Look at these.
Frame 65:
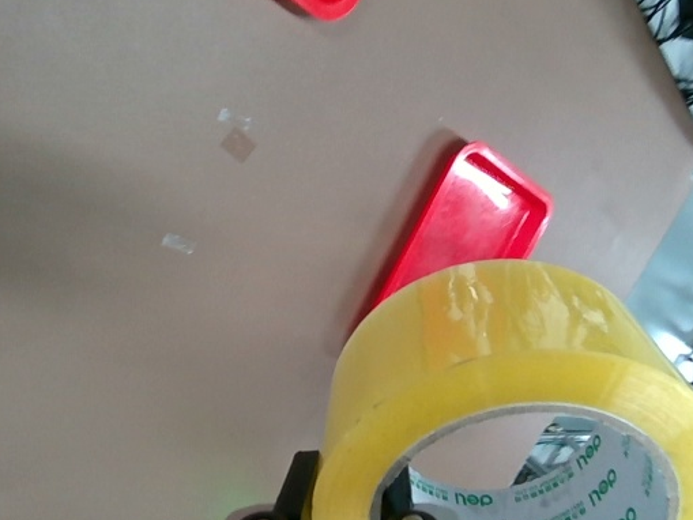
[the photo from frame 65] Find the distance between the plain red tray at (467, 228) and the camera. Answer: 30.6 inches
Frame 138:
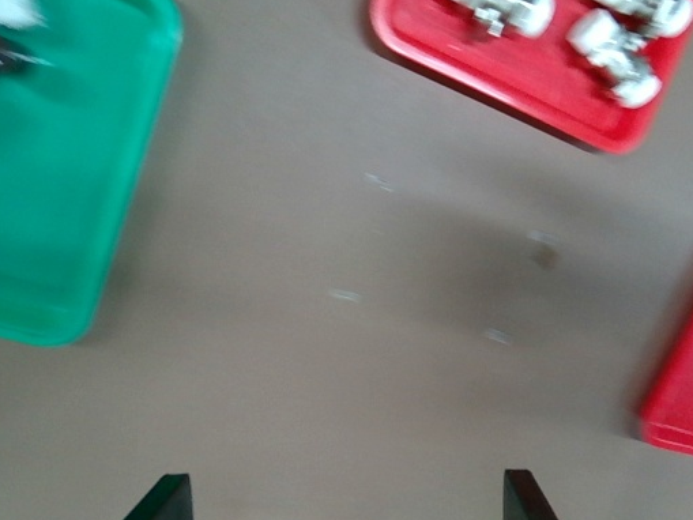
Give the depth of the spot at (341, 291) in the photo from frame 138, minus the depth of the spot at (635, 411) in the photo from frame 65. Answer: 18.3 inches
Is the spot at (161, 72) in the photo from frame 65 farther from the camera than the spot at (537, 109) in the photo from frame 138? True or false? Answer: False
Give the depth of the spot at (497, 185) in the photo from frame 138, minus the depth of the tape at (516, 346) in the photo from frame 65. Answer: 18.5 inches
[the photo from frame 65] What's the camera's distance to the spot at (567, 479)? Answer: 6.5 inches
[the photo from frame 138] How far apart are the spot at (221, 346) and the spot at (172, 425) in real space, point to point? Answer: 4.1 inches
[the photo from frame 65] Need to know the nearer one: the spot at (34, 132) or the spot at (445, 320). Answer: The spot at (445, 320)
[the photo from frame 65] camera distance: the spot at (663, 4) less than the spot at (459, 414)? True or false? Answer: False
